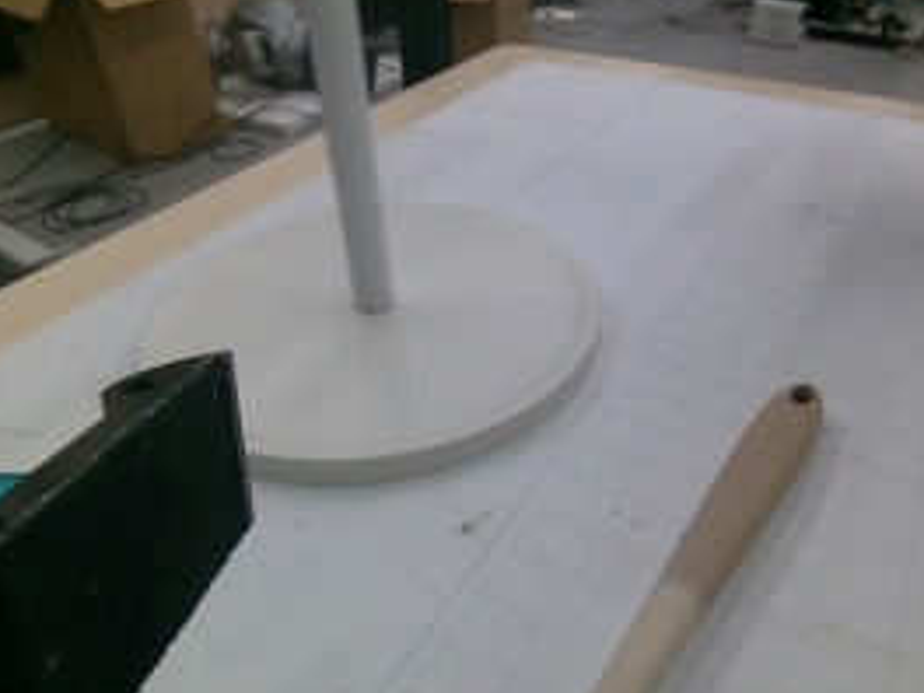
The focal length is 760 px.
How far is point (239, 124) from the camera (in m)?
2.284
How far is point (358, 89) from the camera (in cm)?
29.7
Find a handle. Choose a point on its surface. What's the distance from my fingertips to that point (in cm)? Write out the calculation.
Where the fingertips would meet: at (601, 386), depth ≈ 11.2 cm
Handle: at (771, 449), depth ≈ 27.2 cm
Ahead = object depth − fingertip depth = 27.2 − 11.2 = 16.0 cm
Right of the fingertips ≈ 7.7 cm
Down from the fingertips ≈ 3.2 cm
Total distance = √(ahead² + right² + down²) = √(16.0² + 7.7² + 3.2²) = 18.0 cm
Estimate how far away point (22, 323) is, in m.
0.371
